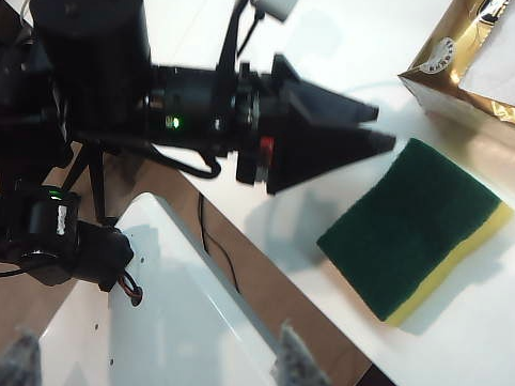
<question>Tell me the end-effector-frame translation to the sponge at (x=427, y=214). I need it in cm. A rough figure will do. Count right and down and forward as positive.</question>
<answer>14, 11, 18</answer>
